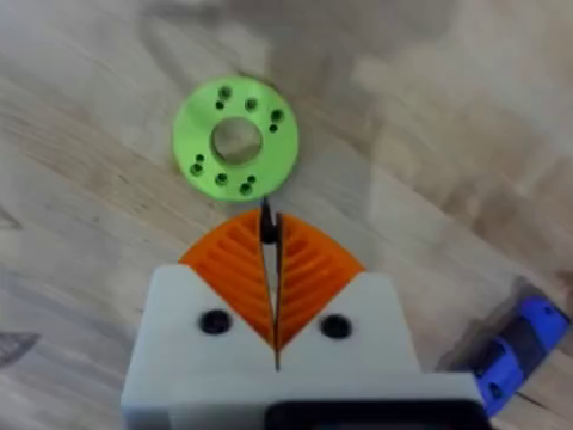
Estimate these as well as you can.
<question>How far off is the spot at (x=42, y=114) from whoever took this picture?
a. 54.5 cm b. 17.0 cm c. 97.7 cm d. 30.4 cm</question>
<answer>d.</answer>
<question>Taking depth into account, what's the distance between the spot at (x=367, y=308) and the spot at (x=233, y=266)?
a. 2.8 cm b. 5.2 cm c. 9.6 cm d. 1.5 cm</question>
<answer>b.</answer>
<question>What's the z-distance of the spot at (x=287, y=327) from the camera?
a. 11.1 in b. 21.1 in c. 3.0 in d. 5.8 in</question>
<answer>d.</answer>
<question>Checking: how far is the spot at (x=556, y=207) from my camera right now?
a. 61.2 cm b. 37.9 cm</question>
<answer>b.</answer>
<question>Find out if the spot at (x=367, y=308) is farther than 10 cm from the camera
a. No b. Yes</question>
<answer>b.</answer>
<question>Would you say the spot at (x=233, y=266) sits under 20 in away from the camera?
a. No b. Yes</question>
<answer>b.</answer>
